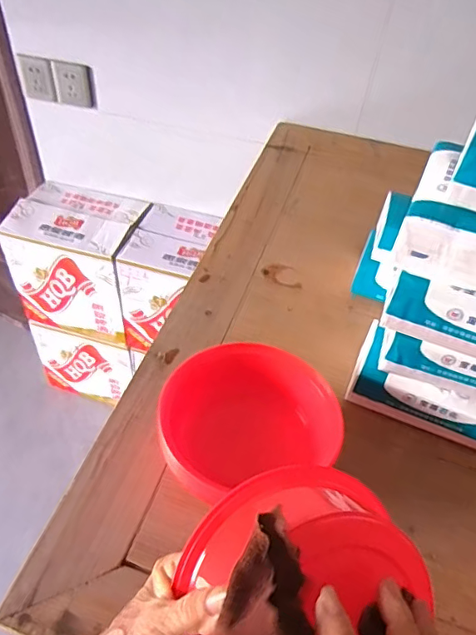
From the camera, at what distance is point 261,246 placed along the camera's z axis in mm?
789

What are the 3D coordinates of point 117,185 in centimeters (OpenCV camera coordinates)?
(-31.0, -33.6, 133.2)

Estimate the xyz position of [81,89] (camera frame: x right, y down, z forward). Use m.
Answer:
(-0.355, -0.509, 1.181)

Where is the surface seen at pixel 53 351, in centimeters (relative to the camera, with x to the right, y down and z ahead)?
(-54.5, 10.2, 148.5)

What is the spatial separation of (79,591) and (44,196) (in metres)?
1.110

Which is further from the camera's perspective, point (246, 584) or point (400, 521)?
point (400, 521)

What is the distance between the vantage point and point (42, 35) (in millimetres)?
1118

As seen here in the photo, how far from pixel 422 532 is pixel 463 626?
0.084m

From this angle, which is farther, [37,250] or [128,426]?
[37,250]

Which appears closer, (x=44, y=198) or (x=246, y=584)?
(x=246, y=584)

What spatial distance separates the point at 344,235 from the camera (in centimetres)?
81.9

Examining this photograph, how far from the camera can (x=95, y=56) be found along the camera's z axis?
3.753 ft

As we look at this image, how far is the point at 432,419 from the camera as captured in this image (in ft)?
1.832

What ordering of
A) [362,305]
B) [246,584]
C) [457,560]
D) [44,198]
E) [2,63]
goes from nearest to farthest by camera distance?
1. [246,584]
2. [457,560]
3. [362,305]
4. [2,63]
5. [44,198]

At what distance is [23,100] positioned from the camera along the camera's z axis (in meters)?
1.237

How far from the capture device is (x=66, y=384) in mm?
1572

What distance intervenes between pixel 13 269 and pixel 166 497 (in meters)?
0.972

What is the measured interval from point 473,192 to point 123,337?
40.92 inches

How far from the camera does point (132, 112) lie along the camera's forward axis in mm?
1209

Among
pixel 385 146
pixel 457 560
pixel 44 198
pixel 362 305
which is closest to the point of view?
pixel 457 560

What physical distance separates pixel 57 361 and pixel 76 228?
1.521 ft

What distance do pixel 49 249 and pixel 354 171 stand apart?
708mm

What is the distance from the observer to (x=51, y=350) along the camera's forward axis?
58.50 inches
